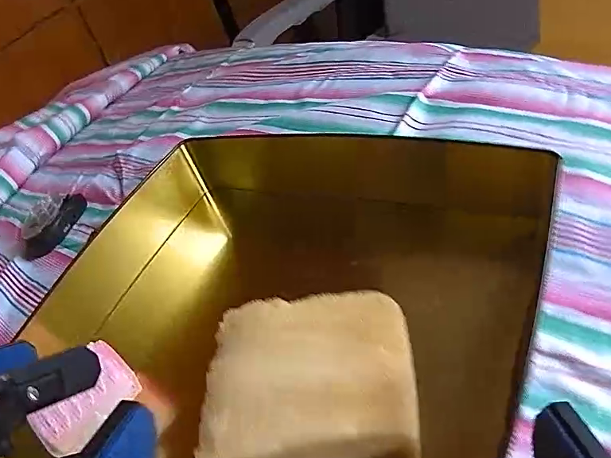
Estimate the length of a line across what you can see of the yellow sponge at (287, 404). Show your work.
Physical size: about 7.3 cm
Opposite edges: (200, 413), (417, 393)
Size in the image = sqrt((417 - 200)^2 + (413 - 393)^2) = 218 px
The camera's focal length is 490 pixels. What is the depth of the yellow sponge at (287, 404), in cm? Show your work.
Depth = focal length * physical size / size in the image = 490 * 7.3 / 218 = 16.4 cm
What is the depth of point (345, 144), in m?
0.290
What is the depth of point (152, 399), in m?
0.256
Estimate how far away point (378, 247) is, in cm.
28.9
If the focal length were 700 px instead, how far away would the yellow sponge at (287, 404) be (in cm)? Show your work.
Depth = focal length * physical size / size in the image = 700 * 7.3 / 218 = 23.4 cm
